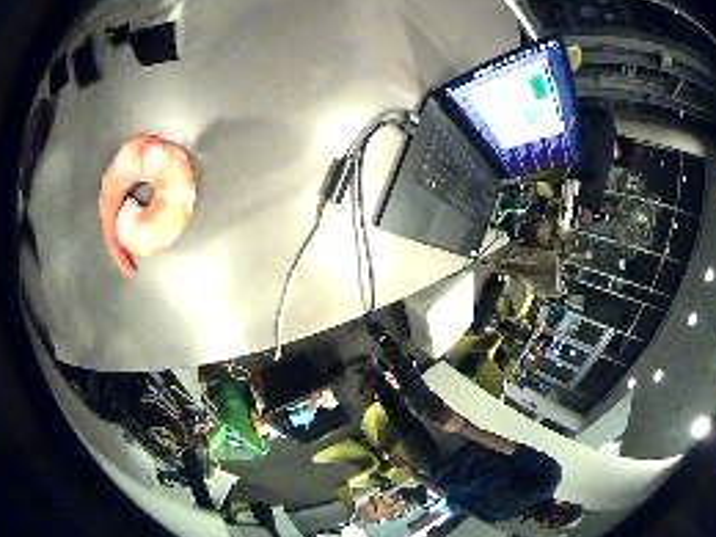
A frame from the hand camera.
- What's the camera's distance to the spot at <417, 221>?
A) 534 mm
B) 830 mm
C) 343 mm
- C)
- Can you measure the spot at <417, 221> to the spot at <414, 304>?
A) 249 mm
B) 988 mm
C) 125 mm
D) 496 mm
- B)
- Which is at a greater distance from the camera, the spot at <274, 144> or the spot at <538, 290>?
A) the spot at <538, 290>
B) the spot at <274, 144>
- A)
- What distance separates the spot at <472, 326> from the camera?
A) 2169 mm
B) 1097 mm
C) 4288 mm
D) 8479 mm
- A)
- I want to know how far the spot at <414, 304> is from the camera.
A) 600 mm
B) 1252 mm
- B)
